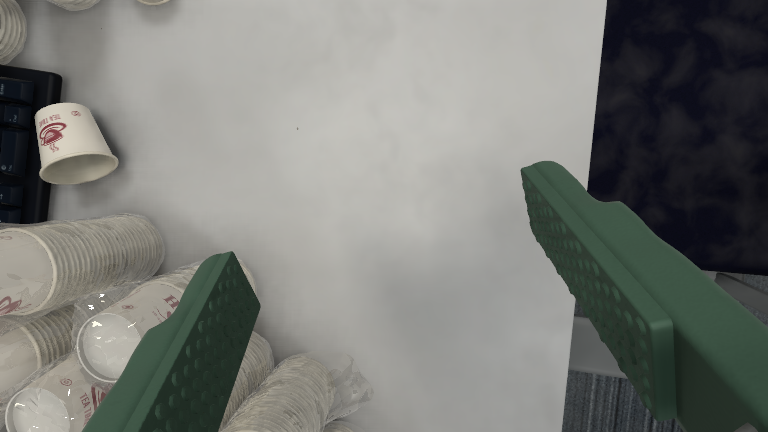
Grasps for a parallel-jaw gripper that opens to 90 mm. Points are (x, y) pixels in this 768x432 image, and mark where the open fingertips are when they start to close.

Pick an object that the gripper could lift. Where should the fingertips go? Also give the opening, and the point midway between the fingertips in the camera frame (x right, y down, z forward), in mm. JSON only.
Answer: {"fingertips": [[30, 169], [115, 118]], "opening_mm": 82, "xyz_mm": [-239, -55, 364]}

